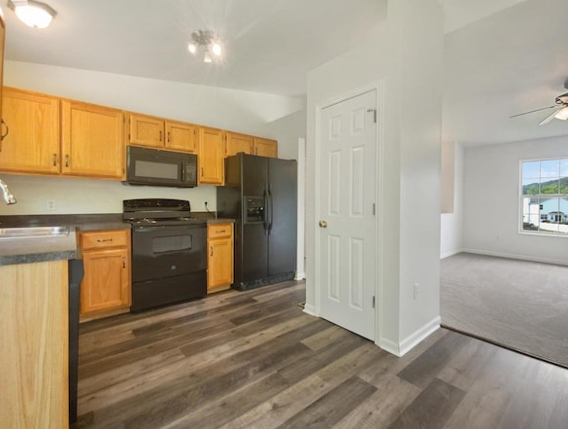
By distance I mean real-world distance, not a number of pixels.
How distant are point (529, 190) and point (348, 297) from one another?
606 centimetres

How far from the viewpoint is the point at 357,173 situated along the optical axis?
2359 mm

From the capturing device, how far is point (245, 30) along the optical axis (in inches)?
99.3

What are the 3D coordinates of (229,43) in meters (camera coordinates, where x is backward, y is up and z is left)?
(-2.73, 1.74, 0.55)

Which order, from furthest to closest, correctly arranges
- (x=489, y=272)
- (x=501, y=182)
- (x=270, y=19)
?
1. (x=501, y=182)
2. (x=489, y=272)
3. (x=270, y=19)

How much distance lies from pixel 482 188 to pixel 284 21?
20.8 ft

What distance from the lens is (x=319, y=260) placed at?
2749 mm

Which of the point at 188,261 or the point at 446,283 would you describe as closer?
the point at 188,261

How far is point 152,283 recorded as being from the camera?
9.57 feet

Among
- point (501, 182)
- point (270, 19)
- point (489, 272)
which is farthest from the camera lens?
point (501, 182)

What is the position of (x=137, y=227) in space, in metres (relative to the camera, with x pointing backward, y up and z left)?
(-2.82, -0.13, 1.54)

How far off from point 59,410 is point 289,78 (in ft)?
12.5

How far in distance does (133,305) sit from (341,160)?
8.52ft

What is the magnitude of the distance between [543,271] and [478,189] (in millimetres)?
2435

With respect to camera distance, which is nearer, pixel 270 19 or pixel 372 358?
pixel 372 358

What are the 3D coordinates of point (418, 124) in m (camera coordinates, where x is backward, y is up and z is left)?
(-2.17, 0.74, -1.12)

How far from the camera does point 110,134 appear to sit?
2.92 meters

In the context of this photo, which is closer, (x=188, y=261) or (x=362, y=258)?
(x=362, y=258)

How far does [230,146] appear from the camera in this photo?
149 inches

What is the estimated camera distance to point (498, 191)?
6130mm

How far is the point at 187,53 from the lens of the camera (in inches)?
113

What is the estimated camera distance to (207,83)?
147 inches

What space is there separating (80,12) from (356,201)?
9.09ft
